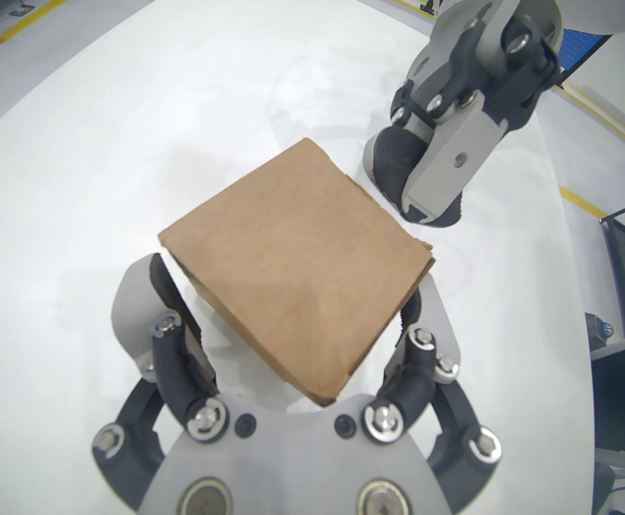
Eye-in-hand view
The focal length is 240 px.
### Depth estimate for the spot at pixel x=104, y=120, please. In inches, please. Format: JSON
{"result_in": 7}

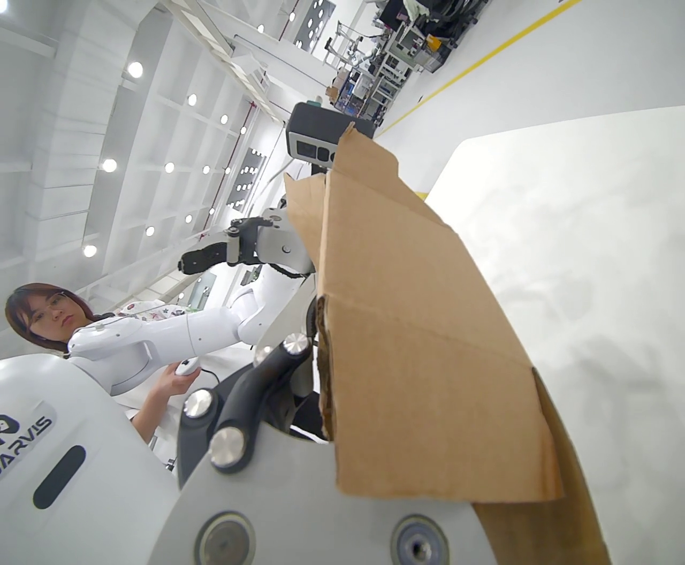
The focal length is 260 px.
### Depth estimate for the spot at pixel x=172, y=117, please. In inches, please. Format: JSON
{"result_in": 170}

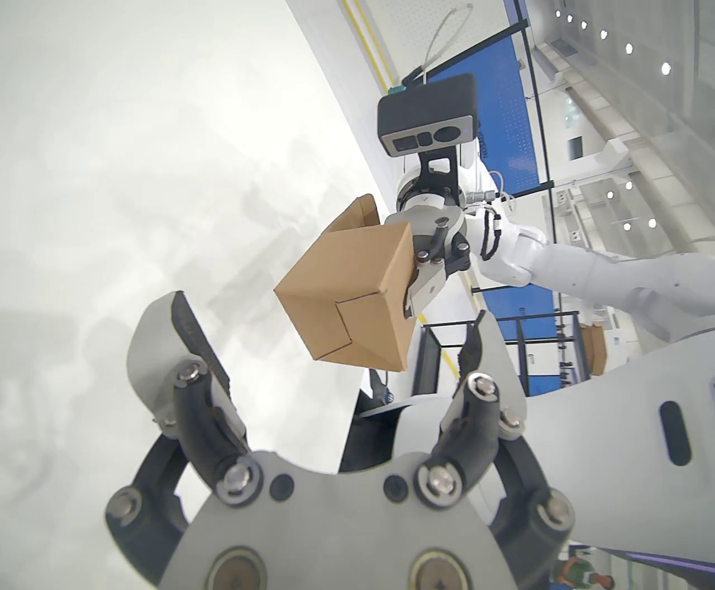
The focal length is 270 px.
### Depth estimate for the spot at pixel x=409, y=305, please. In inches, please. Format: JSON
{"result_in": 7}

